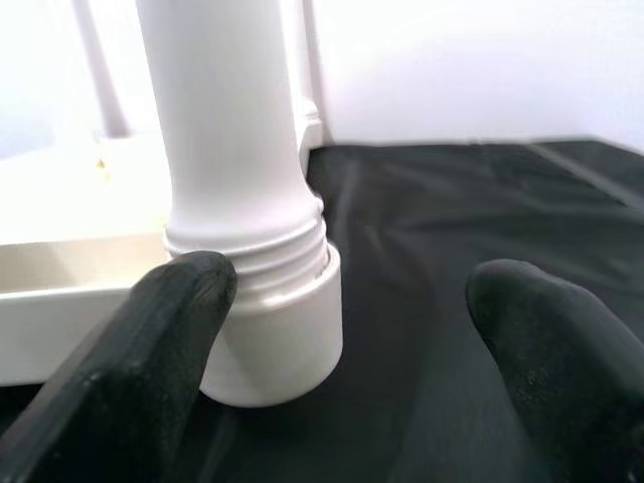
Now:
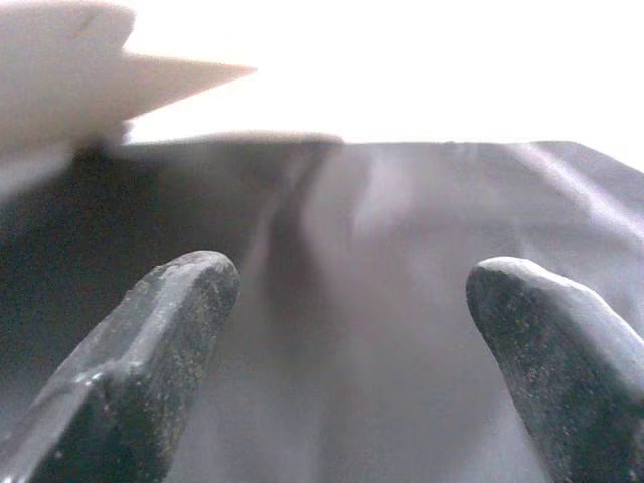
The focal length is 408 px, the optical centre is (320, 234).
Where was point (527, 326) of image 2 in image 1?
on the gripper
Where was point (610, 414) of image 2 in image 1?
on the gripper
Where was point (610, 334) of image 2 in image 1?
on the gripper
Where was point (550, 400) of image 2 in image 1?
on the gripper
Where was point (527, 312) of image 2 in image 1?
on the gripper
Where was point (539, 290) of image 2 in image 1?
on the gripper
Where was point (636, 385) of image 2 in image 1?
on the gripper
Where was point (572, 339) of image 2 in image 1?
on the gripper
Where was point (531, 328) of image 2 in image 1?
on the gripper
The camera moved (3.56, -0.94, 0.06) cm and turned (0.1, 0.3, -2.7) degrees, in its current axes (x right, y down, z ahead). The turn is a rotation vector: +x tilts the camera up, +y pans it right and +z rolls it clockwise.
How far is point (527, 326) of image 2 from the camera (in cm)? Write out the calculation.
Match in image 1: it moves with the camera, so can't triangulate
Estimated depth ~ 7.6 cm
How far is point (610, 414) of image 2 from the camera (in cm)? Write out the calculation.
Match in image 1: it moves with the camera, so can't triangulate
Estimated depth ~ 5.8 cm
